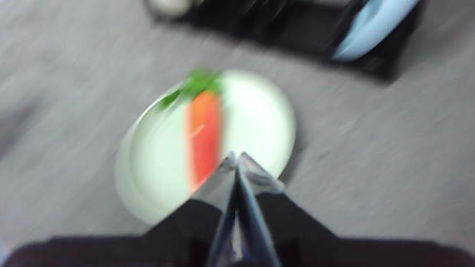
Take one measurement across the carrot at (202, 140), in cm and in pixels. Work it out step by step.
Actual size ≈ 3.9 cm
Endpoints: (186, 140), (219, 140)
Size in the image = 219 − 186 = 33 px
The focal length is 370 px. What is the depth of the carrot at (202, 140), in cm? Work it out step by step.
Distance = focal length × actual size ÷ size in the image = 370 × 3.9 ÷ 33 = 43.7 cm
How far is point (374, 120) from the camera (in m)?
0.434
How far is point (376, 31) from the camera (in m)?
0.392
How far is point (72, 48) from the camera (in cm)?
64.1
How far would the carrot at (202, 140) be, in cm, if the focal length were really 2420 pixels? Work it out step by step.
Distance = focal length × actual size ÷ size in the image = 2420 × 3.9 ÷ 33 = 286.0 cm
